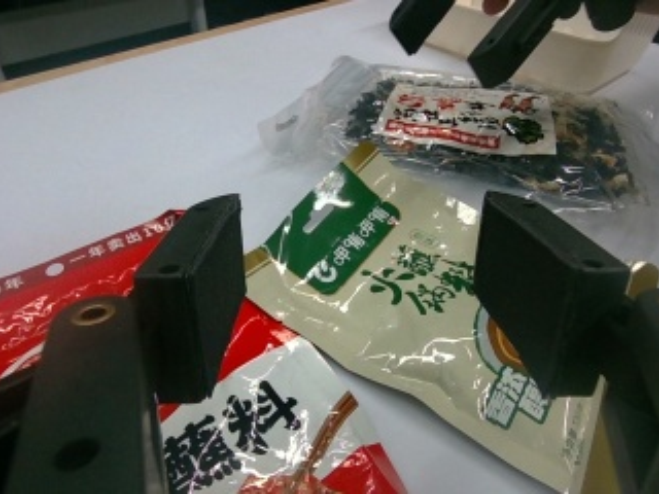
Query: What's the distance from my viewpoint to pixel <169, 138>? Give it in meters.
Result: Around 0.334m
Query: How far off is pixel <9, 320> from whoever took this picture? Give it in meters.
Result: Around 0.191m
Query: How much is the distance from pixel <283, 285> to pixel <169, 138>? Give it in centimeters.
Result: Around 17.4cm
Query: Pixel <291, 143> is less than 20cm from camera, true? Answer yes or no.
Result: No
